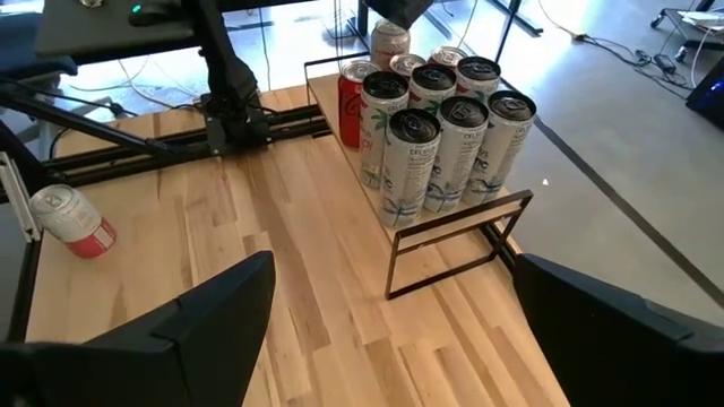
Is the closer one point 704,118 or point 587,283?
point 587,283

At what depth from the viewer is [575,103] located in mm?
2389

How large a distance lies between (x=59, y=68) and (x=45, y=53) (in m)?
0.83

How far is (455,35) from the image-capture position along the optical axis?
2.85m

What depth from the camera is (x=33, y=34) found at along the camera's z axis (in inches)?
60.32

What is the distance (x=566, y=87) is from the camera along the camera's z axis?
8.198 ft

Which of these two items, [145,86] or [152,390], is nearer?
[152,390]

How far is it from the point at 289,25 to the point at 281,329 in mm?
2879

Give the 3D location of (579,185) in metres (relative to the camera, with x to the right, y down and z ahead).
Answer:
(1.110, -0.093, 1.925)

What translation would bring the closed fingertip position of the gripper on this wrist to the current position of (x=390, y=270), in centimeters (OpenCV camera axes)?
(1.9, 7.4, 39.9)

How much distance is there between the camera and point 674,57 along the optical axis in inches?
108.03

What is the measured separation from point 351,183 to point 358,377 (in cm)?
36.0

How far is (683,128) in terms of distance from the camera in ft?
7.45

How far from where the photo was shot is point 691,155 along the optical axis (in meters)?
2.12

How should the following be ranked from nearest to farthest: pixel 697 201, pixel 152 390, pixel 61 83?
pixel 152 390 → pixel 697 201 → pixel 61 83

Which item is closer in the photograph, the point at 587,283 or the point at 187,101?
the point at 587,283

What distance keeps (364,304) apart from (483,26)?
3.03 meters

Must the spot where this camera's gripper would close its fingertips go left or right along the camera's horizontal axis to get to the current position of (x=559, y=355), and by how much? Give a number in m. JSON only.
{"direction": "right", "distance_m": 0.035}

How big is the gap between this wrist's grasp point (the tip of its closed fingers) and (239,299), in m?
0.05

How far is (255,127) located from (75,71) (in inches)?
52.50

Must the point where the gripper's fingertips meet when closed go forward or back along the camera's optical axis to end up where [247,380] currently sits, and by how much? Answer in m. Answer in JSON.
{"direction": "back", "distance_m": 0.023}

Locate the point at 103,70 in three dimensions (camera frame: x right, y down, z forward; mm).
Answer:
(-1704, -852, 2321)

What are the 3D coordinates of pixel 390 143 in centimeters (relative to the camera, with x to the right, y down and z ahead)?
(2.2, -6.4, 38.6)

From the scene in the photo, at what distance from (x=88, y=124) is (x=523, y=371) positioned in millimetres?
796

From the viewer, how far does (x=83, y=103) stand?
2052 millimetres

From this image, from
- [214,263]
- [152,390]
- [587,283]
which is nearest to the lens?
[152,390]

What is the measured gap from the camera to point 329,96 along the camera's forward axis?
664 millimetres
